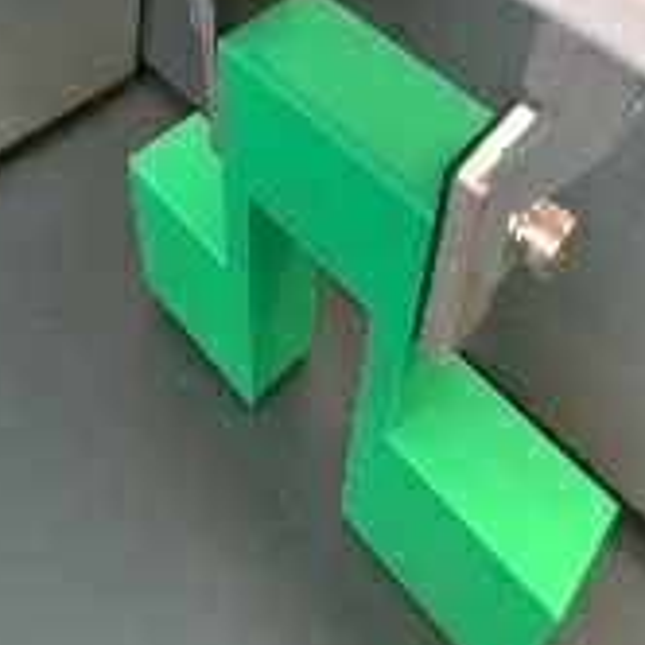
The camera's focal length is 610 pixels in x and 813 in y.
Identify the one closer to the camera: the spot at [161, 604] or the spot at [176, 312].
The spot at [161, 604].
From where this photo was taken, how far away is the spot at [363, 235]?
Approximately 14.0 centimeters.
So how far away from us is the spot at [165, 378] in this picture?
Approximately 21.9 centimeters.
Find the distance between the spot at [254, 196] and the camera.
Approximately 16.7 centimeters.
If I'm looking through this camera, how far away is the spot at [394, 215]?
Approximately 13.0 centimeters.
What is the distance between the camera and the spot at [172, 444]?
Approximately 20.5 centimeters.
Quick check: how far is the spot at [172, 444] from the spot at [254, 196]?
Approximately 7.6 centimeters.
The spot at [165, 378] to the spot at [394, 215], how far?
Approximately 11.9 centimeters.
